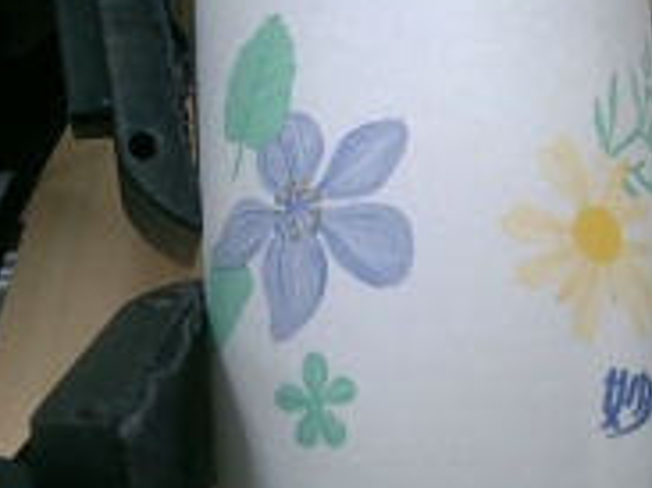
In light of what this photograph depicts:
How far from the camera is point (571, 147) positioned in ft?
0.244

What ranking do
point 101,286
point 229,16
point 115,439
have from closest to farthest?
1. point 115,439
2. point 229,16
3. point 101,286

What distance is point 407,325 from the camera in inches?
2.77

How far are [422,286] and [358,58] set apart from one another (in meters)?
0.024

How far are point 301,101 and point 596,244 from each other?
0.032 meters

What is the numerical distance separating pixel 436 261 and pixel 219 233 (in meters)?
0.026

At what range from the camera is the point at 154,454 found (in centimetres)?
6.9

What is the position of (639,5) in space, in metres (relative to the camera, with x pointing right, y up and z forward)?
(0.035, 0.027, 0.086)

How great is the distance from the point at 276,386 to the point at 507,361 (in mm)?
22

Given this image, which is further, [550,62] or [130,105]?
[130,105]

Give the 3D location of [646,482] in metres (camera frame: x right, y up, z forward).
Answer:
(0.030, -0.022, 0.070)

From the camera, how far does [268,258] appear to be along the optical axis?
0.256 ft

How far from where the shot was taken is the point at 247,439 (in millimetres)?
78

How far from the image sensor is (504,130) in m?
0.074

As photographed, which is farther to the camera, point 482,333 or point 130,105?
point 130,105

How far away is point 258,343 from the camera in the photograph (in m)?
0.078

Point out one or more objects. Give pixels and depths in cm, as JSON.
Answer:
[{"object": "cup", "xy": [447, 258], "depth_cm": 7.1}]

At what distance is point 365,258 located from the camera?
0.239 feet
